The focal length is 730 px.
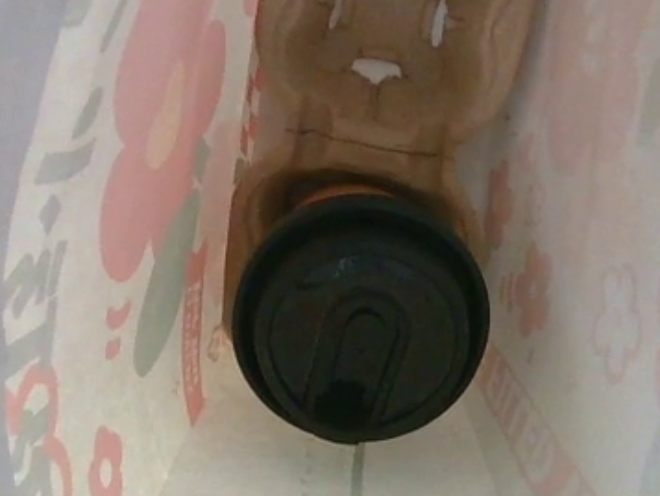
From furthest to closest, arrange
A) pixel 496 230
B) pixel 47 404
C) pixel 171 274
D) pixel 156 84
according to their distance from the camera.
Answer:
pixel 496 230
pixel 171 274
pixel 156 84
pixel 47 404

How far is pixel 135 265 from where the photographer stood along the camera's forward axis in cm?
20.2

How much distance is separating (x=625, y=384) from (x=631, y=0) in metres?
0.106

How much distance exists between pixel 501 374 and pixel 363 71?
141mm

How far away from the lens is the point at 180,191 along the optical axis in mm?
233

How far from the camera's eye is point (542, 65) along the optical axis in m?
0.274

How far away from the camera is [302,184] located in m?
0.309

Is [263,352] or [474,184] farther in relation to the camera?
[474,184]

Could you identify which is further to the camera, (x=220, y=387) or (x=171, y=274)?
(x=220, y=387)

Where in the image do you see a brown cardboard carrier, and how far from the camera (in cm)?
[400,6], 31.7 cm

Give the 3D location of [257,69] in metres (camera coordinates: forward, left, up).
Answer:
(0.303, 0.031, 0.075)

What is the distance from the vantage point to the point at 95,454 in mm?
184

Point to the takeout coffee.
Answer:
[363,317]

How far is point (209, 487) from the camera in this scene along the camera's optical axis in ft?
0.744

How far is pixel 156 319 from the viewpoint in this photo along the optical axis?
0.736 ft

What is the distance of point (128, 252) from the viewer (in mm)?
195

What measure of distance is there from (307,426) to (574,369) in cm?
8.9

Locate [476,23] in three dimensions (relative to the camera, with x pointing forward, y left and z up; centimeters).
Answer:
(29.3, -5.9, 9.2)

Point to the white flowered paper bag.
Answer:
(93, 136)

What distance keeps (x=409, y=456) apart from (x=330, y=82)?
15.4cm
